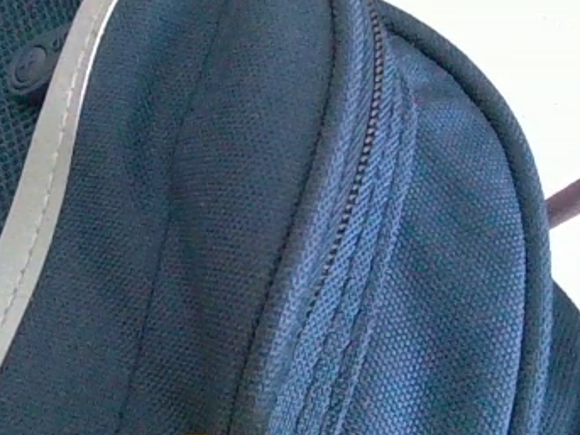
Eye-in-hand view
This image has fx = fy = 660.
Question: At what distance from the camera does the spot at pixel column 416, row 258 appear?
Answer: Roughly 4.5 in

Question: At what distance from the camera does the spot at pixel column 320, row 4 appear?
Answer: Roughly 4.5 in

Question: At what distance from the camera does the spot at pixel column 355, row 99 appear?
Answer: Roughly 4.0 in

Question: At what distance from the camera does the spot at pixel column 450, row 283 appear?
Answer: Roughly 4.6 in

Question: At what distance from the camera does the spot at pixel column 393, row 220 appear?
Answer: Roughly 4.3 in

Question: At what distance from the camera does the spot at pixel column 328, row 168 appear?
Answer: Roughly 3.8 in

